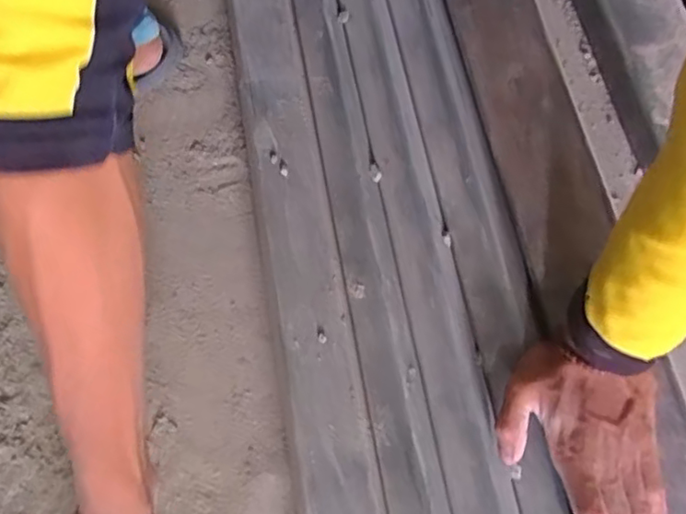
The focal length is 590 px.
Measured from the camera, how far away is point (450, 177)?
541 millimetres

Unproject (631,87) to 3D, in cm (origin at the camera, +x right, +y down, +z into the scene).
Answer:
(26.3, -15.6, 55.9)

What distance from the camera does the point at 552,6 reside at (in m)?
0.627

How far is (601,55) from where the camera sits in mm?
586

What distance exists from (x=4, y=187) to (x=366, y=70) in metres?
0.395

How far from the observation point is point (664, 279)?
347mm

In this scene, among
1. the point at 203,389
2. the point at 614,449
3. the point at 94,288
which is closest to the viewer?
the point at 94,288

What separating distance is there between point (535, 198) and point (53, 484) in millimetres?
496

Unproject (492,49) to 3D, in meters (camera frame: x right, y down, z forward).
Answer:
(0.146, -0.205, 0.592)

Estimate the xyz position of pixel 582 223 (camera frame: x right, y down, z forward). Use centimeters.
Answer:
(20.1, -2.8, 51.2)

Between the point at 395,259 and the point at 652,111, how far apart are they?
10.27 inches

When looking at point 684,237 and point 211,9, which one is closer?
point 684,237

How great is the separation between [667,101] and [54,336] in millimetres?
524

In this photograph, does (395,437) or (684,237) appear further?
(395,437)

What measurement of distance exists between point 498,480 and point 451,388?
0.075 metres

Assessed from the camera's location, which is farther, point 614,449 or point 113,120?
point 614,449

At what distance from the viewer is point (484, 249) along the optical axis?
1.678 ft

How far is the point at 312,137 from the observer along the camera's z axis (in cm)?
57.7

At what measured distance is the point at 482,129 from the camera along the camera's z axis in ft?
1.869

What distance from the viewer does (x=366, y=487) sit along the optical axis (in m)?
0.477

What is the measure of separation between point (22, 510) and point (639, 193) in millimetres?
535

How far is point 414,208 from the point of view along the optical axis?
530 millimetres

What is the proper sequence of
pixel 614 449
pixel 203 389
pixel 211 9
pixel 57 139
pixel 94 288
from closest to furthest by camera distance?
pixel 57 139 → pixel 94 288 → pixel 614 449 → pixel 203 389 → pixel 211 9
